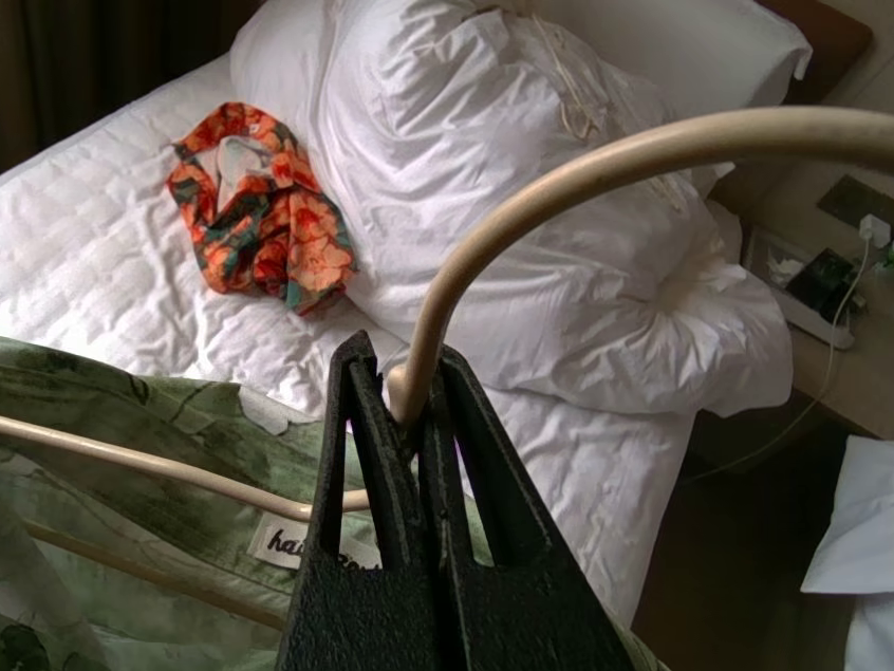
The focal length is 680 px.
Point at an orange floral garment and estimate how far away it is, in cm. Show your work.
Location: (260, 215)
Opposite edges: (194, 250), (315, 180)
Apparent size = √((315 − 194)² + (250 − 180)²) = 140 px
Actual size ≈ 22.8 cm
Depth = focal length × actual size / apparent size = 680 × 22.8 / 140 = 110.7 cm
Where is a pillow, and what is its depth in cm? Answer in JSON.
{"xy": [715, 49], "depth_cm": 124.4}
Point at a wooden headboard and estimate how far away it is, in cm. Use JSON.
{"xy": [838, 35], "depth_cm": 126.8}
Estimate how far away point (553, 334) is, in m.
1.035
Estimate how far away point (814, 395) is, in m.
1.457
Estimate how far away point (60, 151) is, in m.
1.168
